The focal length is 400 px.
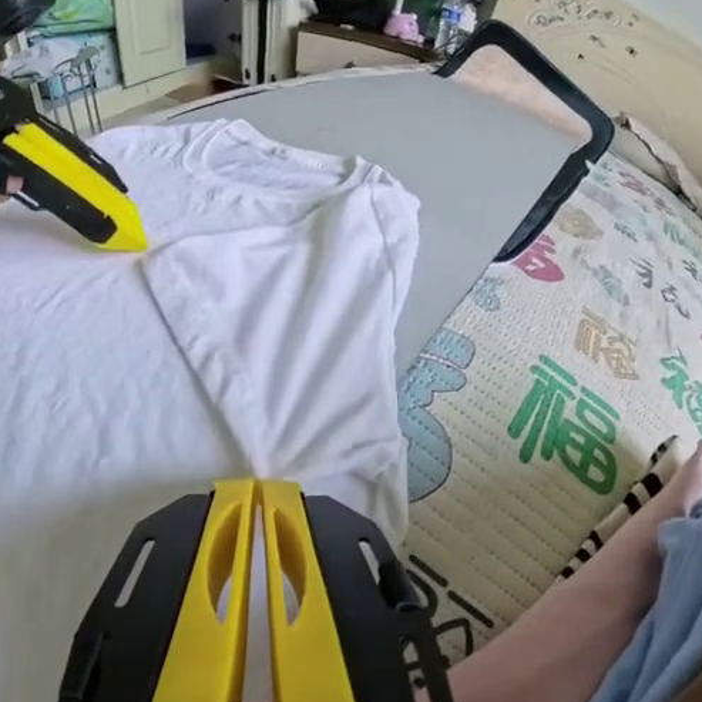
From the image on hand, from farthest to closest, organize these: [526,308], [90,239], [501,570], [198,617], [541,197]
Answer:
[541,197], [526,308], [90,239], [501,570], [198,617]

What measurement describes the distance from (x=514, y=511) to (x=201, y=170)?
0.431m

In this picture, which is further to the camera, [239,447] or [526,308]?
[526,308]

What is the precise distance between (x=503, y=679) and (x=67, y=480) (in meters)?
0.245

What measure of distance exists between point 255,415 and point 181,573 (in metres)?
0.159

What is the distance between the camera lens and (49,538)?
150 millimetres

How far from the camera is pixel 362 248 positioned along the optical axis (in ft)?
1.160

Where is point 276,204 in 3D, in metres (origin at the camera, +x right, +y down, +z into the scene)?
(-0.064, -0.142, 0.381)

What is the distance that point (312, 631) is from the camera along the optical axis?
6.0 centimetres

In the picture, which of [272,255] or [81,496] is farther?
[272,255]

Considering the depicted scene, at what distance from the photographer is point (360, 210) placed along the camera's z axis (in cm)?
39.5

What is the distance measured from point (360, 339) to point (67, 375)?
19.6cm

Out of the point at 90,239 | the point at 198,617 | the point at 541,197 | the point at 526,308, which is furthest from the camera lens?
the point at 541,197

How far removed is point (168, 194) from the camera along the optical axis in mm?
372

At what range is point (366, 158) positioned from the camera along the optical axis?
512 mm

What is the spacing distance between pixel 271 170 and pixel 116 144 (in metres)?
0.214

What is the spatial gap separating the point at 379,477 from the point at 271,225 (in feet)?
0.785

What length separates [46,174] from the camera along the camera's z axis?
0.237m

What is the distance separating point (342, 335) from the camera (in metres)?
0.282

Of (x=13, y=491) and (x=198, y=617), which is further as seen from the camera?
(x=13, y=491)

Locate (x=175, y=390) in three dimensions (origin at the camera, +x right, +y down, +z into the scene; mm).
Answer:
(-104, 20, 226)

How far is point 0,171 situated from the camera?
223 mm

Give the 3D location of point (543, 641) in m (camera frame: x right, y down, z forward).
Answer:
(0.100, 0.124, 0.148)
